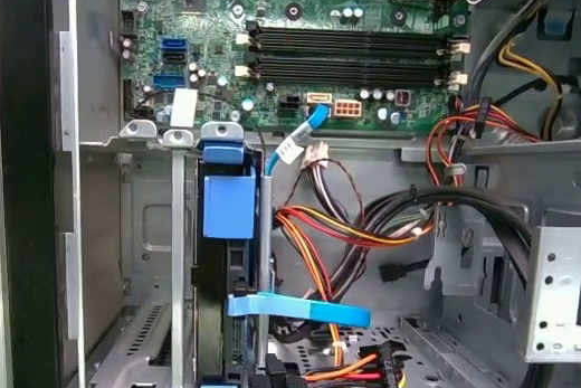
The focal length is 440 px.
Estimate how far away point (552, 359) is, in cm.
19.3
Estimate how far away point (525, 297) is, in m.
0.194
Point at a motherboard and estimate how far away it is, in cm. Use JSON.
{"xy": [281, 34], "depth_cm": 30.5}
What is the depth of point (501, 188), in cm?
27.2
